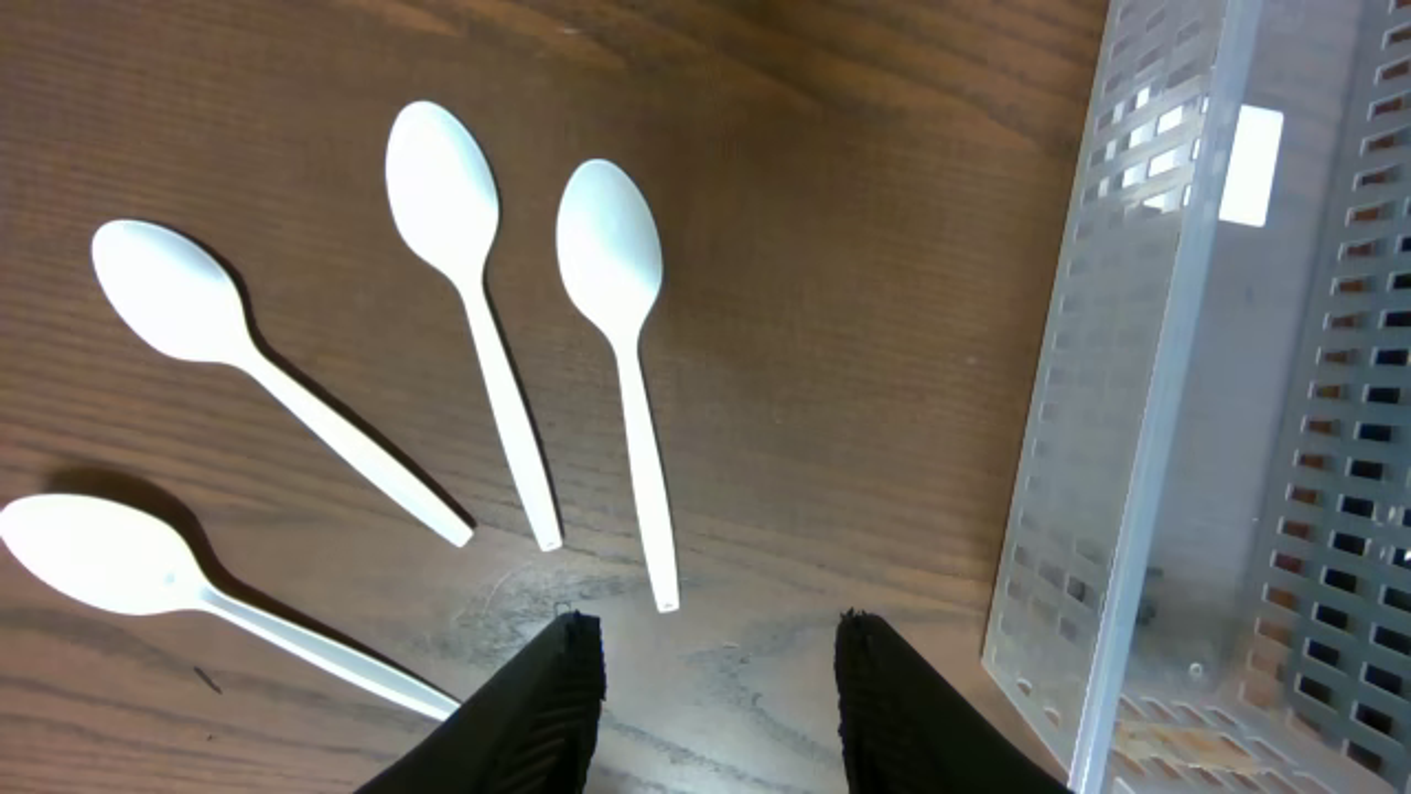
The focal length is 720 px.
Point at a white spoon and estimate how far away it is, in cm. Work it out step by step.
Pixel: (609, 245)
Endpoints: (591, 163), (678, 600)
Apparent span = √((678 - 591)² + (600 - 163)²) = 446 px
Actual span ≈ 16.7 cm
Depth = focal length × actual span / apparent span = 720 × 16.7 / 446 = 27.0 cm
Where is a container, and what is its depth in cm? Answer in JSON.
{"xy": [1198, 638], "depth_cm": 29.0}
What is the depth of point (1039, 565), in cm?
25.0
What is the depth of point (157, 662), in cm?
26.2
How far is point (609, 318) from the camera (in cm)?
26.7
